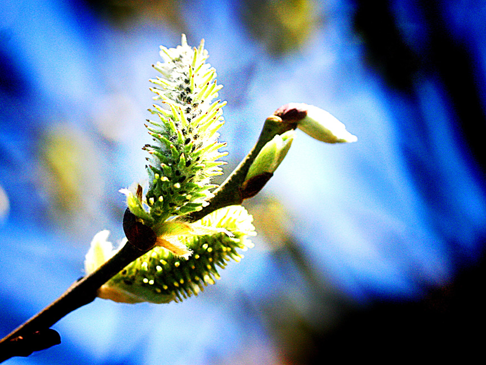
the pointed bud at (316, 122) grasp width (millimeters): 5
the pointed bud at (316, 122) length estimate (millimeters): 14
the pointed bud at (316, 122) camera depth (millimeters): 89
